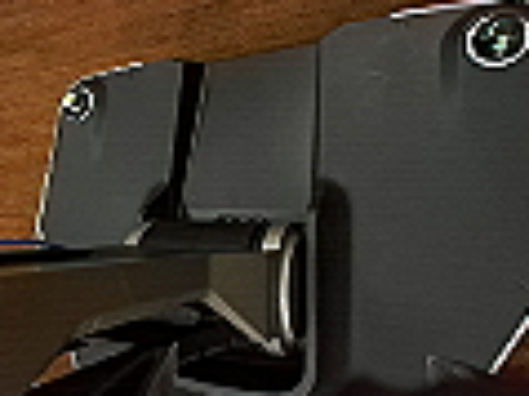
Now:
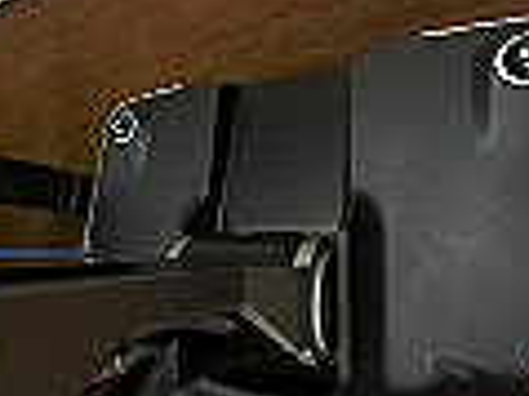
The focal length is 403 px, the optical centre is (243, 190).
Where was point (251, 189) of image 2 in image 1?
[215, 172]
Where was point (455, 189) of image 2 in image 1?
[423, 173]
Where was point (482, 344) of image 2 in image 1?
[446, 330]
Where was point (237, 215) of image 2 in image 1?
[202, 199]
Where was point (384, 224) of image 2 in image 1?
[352, 209]
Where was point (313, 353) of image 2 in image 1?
[281, 343]
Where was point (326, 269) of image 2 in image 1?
[295, 254]
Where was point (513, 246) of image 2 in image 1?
[478, 232]
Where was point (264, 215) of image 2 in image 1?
[229, 200]
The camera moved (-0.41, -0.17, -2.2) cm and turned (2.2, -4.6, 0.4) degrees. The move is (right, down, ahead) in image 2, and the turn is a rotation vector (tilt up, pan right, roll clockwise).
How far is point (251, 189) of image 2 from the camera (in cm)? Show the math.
Same point in image 1: (215, 172)
Lens distortion: small
Without the rotation = (215, 172) rotated by (-2.2, 4.6, -0.4) degrees = (247, 188)
Parallax in x = 247 - 251 = -4 px, too small to triangulate
Depth by eye ≈ 55.1 cm
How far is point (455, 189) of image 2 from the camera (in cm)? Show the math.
Same point in image 1: (423, 173)
Lens distortion: small
Without the rotation = (423, 173) rotated by (-2.2, 4.6, -0.4) degrees = (463, 187)
Parallax in x = 463 - 455 = 8 px, too small to triangulate
Depth by eye ≈ 40.2 cm
